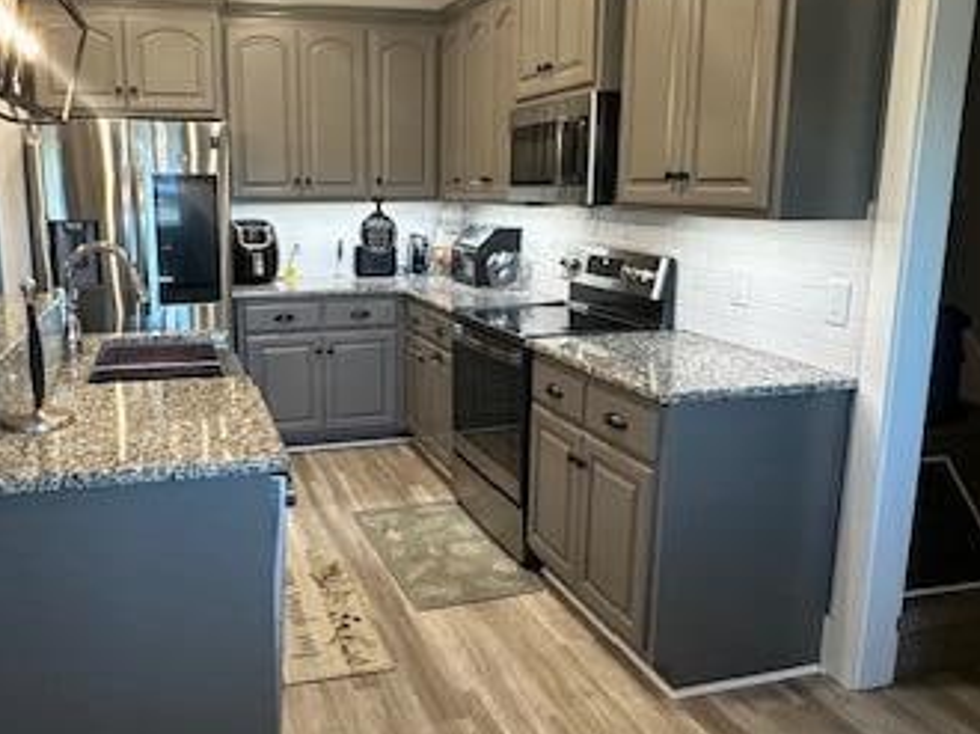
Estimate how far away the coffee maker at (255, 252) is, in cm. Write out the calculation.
Opposite edges: (255, 219), (255, 286)
Real size: about 38.5 cm
Size in pixels = 286 - 219 = 67 px
Focal length: about 800 px
Distance = focal length * real size / size in pixels = 800 * 38.5 / 67 = 459.7 cm
